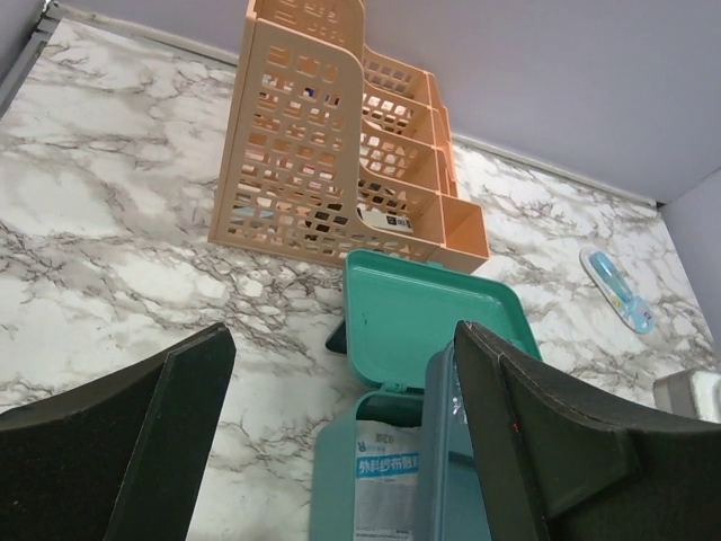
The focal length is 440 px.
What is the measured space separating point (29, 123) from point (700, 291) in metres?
1.105

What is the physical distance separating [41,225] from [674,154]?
102.1 cm

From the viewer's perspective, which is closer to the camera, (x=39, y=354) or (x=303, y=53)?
(x=303, y=53)

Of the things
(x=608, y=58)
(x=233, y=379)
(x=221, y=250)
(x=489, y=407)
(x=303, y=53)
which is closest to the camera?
(x=489, y=407)

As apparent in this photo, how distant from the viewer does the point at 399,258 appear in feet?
1.575

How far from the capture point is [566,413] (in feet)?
0.240

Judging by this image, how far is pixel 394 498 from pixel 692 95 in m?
0.794

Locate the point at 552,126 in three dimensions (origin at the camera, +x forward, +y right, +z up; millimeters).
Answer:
(780, 334, 266)

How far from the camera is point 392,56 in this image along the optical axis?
2.176 ft

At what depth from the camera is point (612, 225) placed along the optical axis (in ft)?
2.720

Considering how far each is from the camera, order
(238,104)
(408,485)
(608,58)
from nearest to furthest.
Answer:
(238,104), (408,485), (608,58)

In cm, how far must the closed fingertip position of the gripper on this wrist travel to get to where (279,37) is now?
23.3

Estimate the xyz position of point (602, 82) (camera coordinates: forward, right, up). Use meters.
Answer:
(0.703, 0.382, 0.311)

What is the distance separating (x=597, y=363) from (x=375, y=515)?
445mm

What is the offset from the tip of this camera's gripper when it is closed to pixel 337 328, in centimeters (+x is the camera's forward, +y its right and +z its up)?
(29.5, -2.0, -3.4)

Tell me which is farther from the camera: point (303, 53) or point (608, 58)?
point (608, 58)

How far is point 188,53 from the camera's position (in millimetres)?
627

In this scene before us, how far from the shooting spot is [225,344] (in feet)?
0.460

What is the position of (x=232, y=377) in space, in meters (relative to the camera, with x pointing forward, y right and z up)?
(0.440, -0.132, -0.100)

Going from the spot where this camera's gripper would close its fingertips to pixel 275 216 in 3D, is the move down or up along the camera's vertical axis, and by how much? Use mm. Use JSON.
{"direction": "up", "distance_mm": 81}

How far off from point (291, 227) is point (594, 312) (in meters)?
0.503

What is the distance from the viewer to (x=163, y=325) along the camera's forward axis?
1.436 ft

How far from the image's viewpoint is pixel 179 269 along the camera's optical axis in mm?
470

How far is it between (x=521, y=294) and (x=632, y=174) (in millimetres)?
455

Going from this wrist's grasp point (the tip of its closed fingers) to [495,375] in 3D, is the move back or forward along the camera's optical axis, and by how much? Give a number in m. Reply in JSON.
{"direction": "back", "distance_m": 0.043}

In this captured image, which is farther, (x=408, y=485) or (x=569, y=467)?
(x=408, y=485)

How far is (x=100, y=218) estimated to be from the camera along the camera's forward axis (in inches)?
18.29
